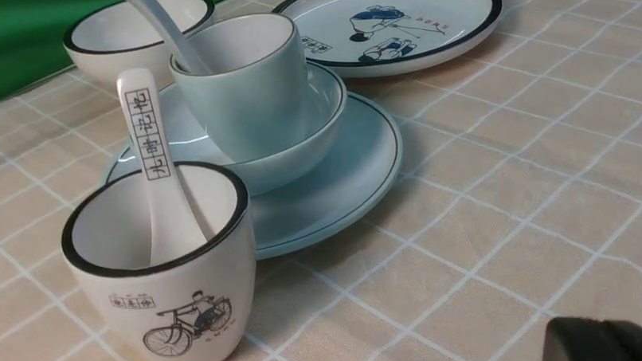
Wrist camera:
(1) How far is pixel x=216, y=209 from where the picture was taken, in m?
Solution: 0.323
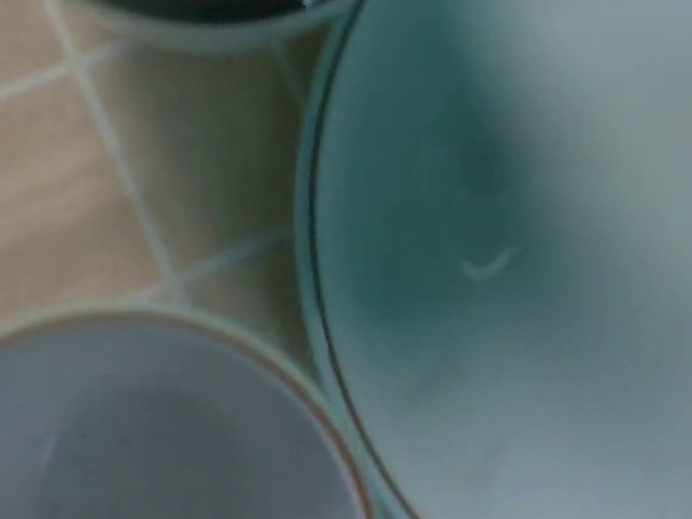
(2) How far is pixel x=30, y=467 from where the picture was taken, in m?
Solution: 0.213
